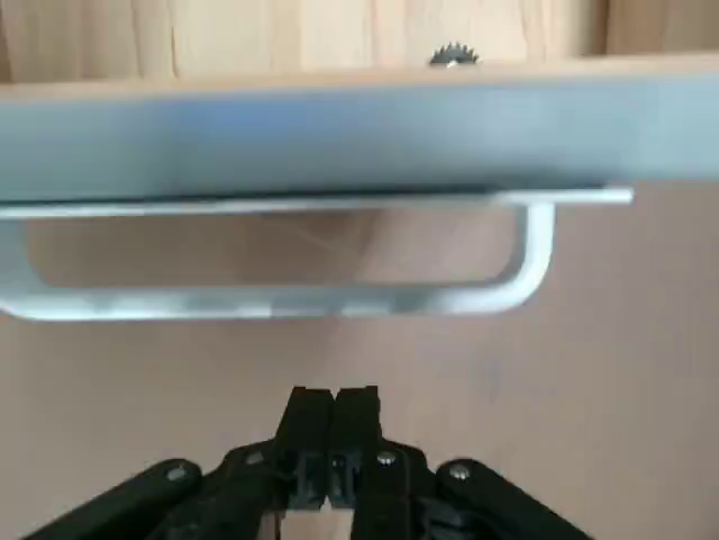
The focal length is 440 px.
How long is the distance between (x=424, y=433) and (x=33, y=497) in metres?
0.409

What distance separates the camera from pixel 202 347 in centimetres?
40.6

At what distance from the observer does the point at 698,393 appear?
0.383m

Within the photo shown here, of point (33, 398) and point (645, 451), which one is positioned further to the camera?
point (33, 398)

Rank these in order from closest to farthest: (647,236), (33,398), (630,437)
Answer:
(647,236) → (630,437) → (33,398)

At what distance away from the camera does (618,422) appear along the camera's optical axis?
39.2 cm

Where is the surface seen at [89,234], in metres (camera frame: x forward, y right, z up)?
(0.395, -0.251, 0.037)

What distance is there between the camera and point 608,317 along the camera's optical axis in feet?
1.235

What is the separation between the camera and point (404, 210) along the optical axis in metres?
0.372

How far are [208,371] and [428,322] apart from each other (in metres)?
0.211

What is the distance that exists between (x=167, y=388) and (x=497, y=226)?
340 millimetres

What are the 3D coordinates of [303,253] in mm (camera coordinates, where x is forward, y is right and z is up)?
(384, -52, 19)

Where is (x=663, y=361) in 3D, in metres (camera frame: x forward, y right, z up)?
(0.380, 0.265, -0.077)

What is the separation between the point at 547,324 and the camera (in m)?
0.381

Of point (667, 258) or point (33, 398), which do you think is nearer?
point (667, 258)

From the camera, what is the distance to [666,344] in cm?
37.7

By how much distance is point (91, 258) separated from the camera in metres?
0.399

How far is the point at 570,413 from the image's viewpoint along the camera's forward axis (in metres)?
0.393

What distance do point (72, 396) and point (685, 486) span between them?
0.590 meters

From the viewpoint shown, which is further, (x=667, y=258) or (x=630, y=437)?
(x=630, y=437)

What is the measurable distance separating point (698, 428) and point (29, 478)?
0.651 metres

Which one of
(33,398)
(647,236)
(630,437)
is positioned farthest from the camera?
(33,398)

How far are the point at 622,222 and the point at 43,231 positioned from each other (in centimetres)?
51.5
